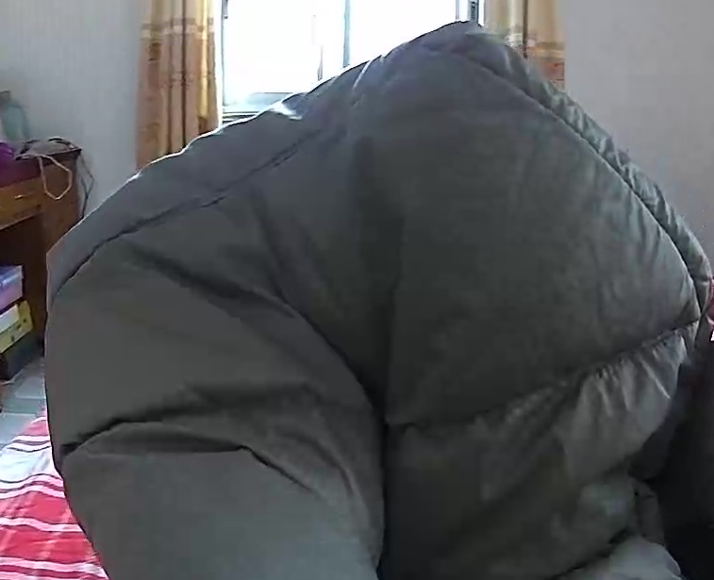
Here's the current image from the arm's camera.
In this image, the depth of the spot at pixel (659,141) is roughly 2.09 metres.
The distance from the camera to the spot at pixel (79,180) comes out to 2.18 metres.
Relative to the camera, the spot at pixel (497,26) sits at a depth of 1.98 metres.
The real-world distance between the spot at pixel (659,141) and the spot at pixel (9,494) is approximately 2.41 metres.
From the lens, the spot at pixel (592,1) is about 1.97 metres away.
